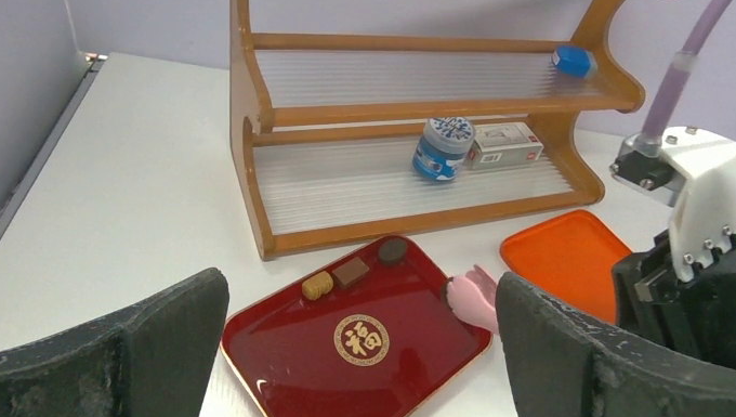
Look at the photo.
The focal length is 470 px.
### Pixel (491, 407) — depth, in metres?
0.44 m

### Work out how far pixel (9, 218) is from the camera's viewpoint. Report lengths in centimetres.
48 cm

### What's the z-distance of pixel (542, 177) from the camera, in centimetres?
70 cm

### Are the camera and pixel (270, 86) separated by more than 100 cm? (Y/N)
N

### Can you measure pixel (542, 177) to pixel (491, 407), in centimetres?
38 cm

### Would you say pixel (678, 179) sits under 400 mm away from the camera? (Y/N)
Y

